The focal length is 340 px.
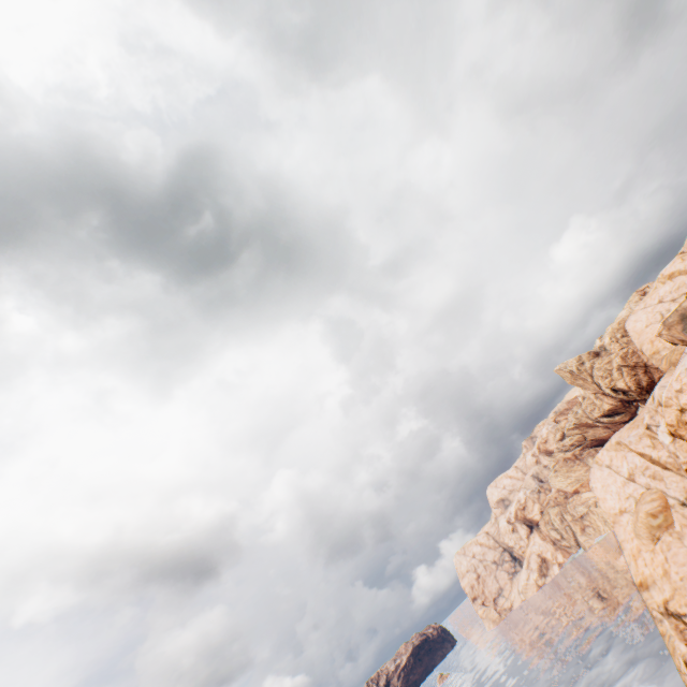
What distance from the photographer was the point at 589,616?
234 feet

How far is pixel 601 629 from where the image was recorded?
62.3 m

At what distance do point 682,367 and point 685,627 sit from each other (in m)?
31.2

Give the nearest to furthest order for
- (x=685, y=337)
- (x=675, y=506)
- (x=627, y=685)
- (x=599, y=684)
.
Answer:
(x=685, y=337), (x=675, y=506), (x=627, y=685), (x=599, y=684)

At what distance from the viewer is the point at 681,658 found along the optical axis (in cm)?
3234

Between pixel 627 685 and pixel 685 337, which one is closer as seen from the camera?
pixel 685 337

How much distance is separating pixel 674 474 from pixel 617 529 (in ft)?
39.3

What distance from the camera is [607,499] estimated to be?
144 ft

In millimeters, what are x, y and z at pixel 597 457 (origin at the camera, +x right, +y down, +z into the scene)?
(33974, 15299, 45969)

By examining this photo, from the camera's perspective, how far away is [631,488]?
40.8 metres

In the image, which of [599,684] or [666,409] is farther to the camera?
[599,684]

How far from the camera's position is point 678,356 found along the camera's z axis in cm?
3403

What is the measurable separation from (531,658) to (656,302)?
83.5 metres

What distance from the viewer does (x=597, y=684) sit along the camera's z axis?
4941 centimetres

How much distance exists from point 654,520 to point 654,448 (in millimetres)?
8489

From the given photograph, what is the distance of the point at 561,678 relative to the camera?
58938mm

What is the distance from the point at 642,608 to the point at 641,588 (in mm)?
29259

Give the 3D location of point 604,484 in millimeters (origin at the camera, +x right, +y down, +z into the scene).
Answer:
(33648, 18171, 44219)

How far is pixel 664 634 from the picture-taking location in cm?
3506

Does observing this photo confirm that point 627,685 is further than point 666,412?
Yes

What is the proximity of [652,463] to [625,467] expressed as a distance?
4.88m

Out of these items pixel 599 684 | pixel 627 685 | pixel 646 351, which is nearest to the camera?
pixel 646 351

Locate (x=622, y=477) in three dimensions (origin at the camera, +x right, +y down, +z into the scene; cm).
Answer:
(3401, 1632, 4194)
